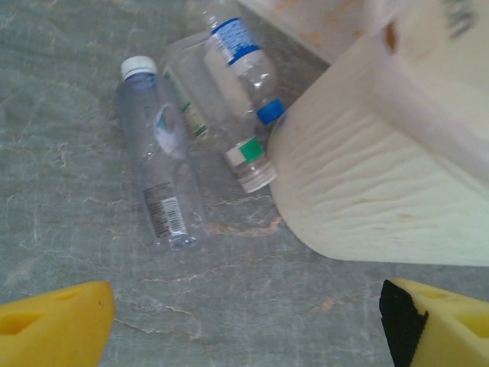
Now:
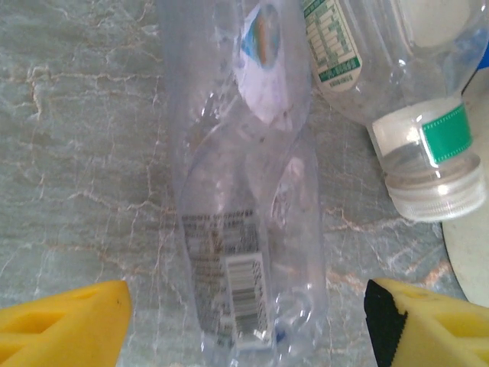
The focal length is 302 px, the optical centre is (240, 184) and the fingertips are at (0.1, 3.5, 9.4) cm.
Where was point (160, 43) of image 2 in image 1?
[119, 127]
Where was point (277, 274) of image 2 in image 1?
[184, 207]
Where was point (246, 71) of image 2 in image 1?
[160, 135]
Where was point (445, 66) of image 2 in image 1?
[242, 124]
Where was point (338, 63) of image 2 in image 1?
[200, 128]
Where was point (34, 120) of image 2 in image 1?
[62, 167]
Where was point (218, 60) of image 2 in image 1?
[149, 132]
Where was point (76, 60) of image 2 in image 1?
[80, 139]
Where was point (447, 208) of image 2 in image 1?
[261, 181]
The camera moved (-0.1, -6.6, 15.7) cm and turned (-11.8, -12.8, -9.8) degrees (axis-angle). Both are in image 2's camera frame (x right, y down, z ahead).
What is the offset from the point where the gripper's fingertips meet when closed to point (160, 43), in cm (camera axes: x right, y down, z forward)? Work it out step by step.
Match in image 1: (119, 127)
Lens distortion: small
Without the rotation = (119, 127) rotated by (11.8, 12.8, 9.8) degrees = (203, 50)
Disparity in x = 203 - 160 = 43 px
Pixels from centre = 203 - 240 = -37 px
Depth = (focal length × move right - pixels from centre × move ahead) / disparity = (302 × (-0.1) - (-37) × 15.7) / 43 = (-30.2 - (-580.9)) / 43 = 550.7 / 43 = 12.8 cm
Right of the camera = (x - centre x) × depth / focal length = (160 - 240) × 12.8 / 302 = -3.4 cm
Down from the camera = (y - centre y) × depth / focal length = (43 - 184) × 12.8 / 302 = -6.0 cm
Offset = (right, down, depth) - fingertips = (-3.4, -6.0, 12.8) - (0.1, 3.5, 9.4) = (-3.5, -9.5, 3.4) cm
Between the fingers? no
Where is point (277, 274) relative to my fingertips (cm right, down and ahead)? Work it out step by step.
Match in image 1: (184, 207)
Lens distortion: small
Without the rotation = (184, 207) rotated by (11.8, 12.8, 9.8) degrees = (254, 141)
Disparity in y = 141 - 274 = -133 px
Pixels from centre = 141 - 184 = -43 px
Depth = (focal length × move down - pixels from centre × move ahead) / disparity = (302 × (-6.6) - (-43) × 15.7) / (-133) = (-1993.2 - (-675.1)) / (-133) = -1318.1 / (-133) = 9.9 cm
Right of the camera = (x - centre x) × depth / focal length = (277 - 240) × 9.9 / 302 = 1.2 cm
Down from the camera = (y - centre y) × depth / focal length = (274 - 184) × 9.9 / 302 = 3.0 cm
Offset = (right, down, depth) - fingertips = (1.2, 3.0, 9.9) - (0.1, 3.5, 9.4) = (1.1, -0.5, 0.5) cm
Between the fingers? maybe
